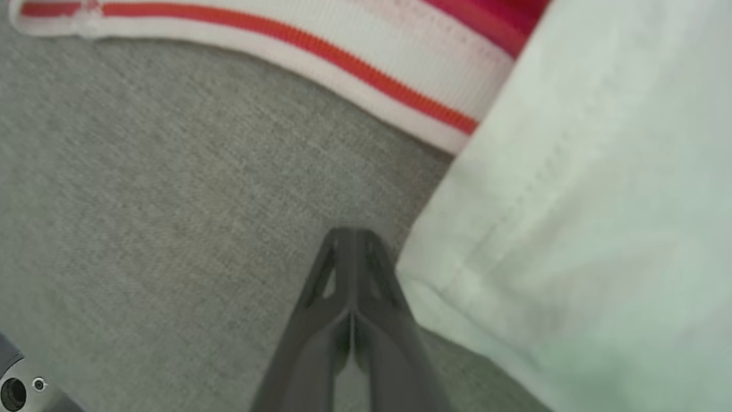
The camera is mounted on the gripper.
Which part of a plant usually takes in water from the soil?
The roots
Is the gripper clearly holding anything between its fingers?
No, nothing is clearly held
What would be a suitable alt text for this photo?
A gripper points down at a grey surface with pieces of fabric lying on it.
Depth of the point at x=659, y=193 from the viewer (inches)? Format: JSON
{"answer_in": 3.0}
Can you tell how far point x=140, y=396 is from the camera (inches)? Format: JSON
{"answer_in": 4.5}
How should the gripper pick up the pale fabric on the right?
Pinch its edge gently and lift slowly
depth of point x=467, y=388
Report lengths in inches. Format: JSON
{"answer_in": 3.8}
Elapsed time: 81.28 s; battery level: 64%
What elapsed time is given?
81.28 s
